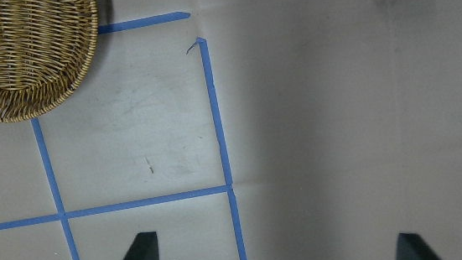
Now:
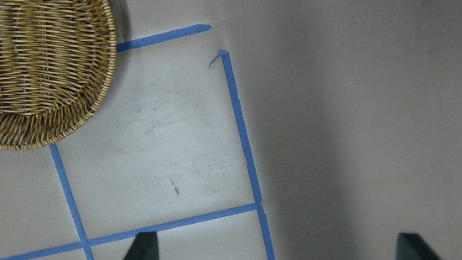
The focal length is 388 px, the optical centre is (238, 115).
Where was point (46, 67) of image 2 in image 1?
[31, 45]
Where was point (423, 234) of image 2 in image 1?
[384, 222]
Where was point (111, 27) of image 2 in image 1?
[93, 9]
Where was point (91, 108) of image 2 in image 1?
[71, 86]
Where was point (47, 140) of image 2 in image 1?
[28, 114]
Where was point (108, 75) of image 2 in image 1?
[89, 55]
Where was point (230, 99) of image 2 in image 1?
[205, 85]
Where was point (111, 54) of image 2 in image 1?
[93, 35]
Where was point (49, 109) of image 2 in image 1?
[32, 85]
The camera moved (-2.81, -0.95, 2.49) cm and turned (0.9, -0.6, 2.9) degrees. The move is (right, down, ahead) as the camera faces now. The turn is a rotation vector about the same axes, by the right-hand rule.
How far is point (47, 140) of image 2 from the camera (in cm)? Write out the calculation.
In image 1: (28, 114)
Lens distortion: small
Without the rotation = (28, 114) rotated by (-0.9, 0.6, -2.9) degrees = (34, 131)
Parallax in x = 34 − 47 = -13 px
Pixels from centre = 34 − 238 = -204 px
Depth = (focal length × move right − pixels from centre × move ahead) / parallax = (388 × (-2.81) − (-204) × 2.49) / (-13) = (-1090.28 − (-507.96)) / (-13) = -582.32 / (-13) = 44.8 cm
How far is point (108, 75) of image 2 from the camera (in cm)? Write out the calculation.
In image 1: (89, 55)
Lens distortion: small
Without the rotation = (89, 55) rotated by (-0.9, 0.6, -2.9) degrees = (91, 69)
Parallax in x = 91 − 108 = -17 px
Pixels from centre = 91 − 238 = -147 px
Depth = (focal length × move right − pixels from centre × move ahead) / parallax = (388 × (-2.81) − (-147) × 2.49) / (-17) = (-1090.28 − (-366.03)) / (-17) = -724.25 / (-17) = 42.6 cm
